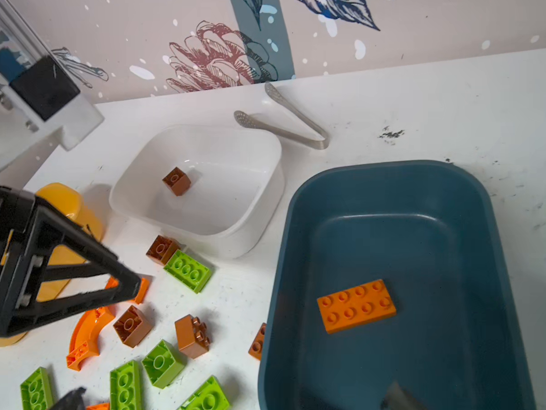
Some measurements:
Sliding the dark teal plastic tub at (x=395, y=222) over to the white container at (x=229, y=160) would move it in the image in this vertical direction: up.
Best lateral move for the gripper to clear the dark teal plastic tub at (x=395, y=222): left.
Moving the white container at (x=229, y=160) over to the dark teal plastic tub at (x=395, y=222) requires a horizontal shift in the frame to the right.
